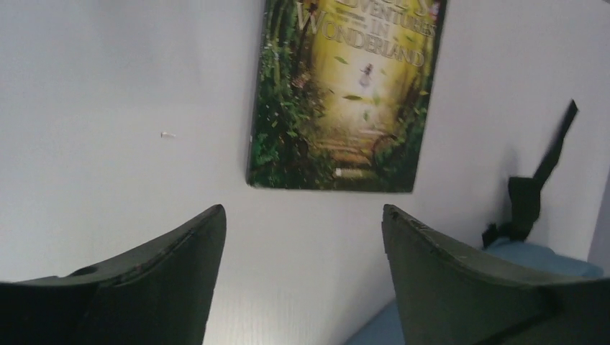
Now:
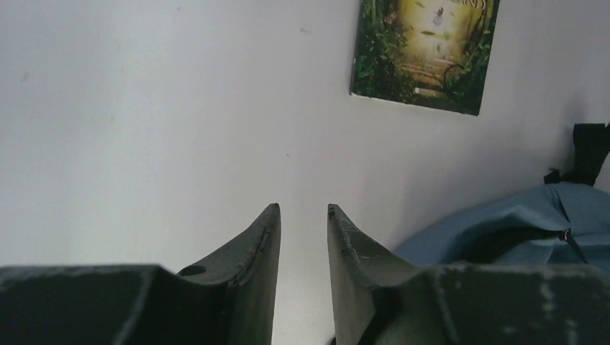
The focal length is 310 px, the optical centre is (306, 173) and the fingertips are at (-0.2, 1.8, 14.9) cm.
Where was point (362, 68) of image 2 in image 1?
[262, 151]
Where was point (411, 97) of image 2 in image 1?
[331, 182]
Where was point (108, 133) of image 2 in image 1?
out of view
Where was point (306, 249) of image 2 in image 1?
out of view
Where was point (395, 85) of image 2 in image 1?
[308, 169]
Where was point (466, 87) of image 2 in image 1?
[399, 161]
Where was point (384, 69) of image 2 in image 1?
[293, 149]
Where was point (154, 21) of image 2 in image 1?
out of view
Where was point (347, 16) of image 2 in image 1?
[240, 80]
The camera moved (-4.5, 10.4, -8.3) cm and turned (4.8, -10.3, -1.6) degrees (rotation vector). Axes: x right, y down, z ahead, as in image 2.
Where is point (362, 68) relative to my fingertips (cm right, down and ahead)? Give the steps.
Same point in image 1: (262, 151)
Lens distortion: small
With the camera's turn undone = (262, 151) rotated by (-4.8, 10.3, 1.6) degrees = (318, 177)
Disparity in y = 177 − 68 = 109 px
Pixels from centre = 177 − 173 = 4 px
Depth = (focal length × move down − pixels from centre × move ahead) / disparity = (310 × 10.4 − 4 × (-8.3)) / 109 = (3224 − (-33.2)) / 109 = 3257.2 / 109 = 29.9 cm
Right of the camera = (x − centre x) × depth / focal length = (362 − 306) × 29.9 / 310 = 5.4 cm
Down from the camera = (y − centre y) × depth / focal length = (68 − 173) × 29.9 / 310 = -10.1 cm
From the fingertips = (right, down, depth) − fingertips = (5.4, -10.1, 29.9) − (-0.2, 1.8, 14.9) = (5.6, -11.9, 15.0) cm
Between the fingers? no
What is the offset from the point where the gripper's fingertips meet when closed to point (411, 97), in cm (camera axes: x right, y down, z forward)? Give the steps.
Same point in image 1: (331, 182)
Lens distortion: small
With the camera's turn undone = (331, 182) rotated by (-4.8, 10.3, 1.6) degrees = (388, 210)
Disparity in y = 210 − 97 = 113 px
Pixels from centre = 210 − 173 = 37 px
Depth = (focal length × move down − pixels from centre × move ahead) / disparity = (310 × 10.4 − 37 × (-8.3)) / 113 = (3224 − (-307.1)) / 113 = 3531.1 / 113 = 31.2 cm
Right of the camera = (x − centre x) × depth / focal length = (411 − 306) × 31.2 / 310 = 10.6 cm
Down from the camera = (y − centre y) × depth / focal length = (97 − 173) × 31.2 / 310 = -7.6 cm
From the fingertips = (right, down, depth) − fingertips = (10.6, -7.6, 31.2) − (-0.2, 1.8, 14.9) = (10.8, -9.4, 16.3) cm
Between the fingers? no
